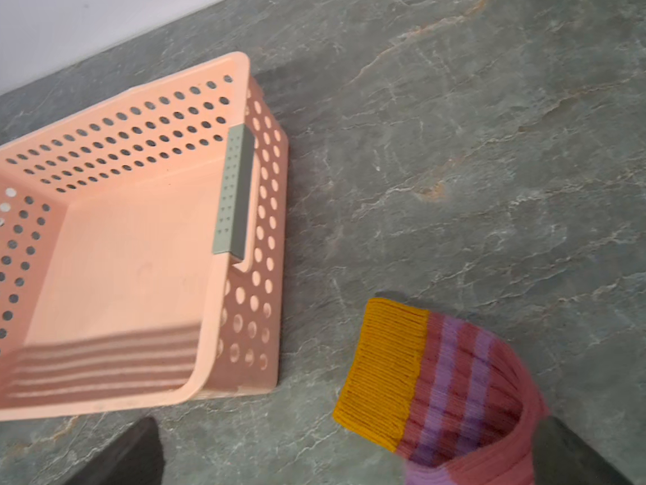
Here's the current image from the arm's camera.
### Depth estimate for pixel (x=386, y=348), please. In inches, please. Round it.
9 inches.

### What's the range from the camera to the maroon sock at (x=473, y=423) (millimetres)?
192 millimetres.

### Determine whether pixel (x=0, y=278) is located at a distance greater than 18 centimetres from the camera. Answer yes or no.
Yes.

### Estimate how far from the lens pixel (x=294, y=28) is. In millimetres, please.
387 millimetres.

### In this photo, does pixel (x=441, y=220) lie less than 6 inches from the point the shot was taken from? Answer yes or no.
No.

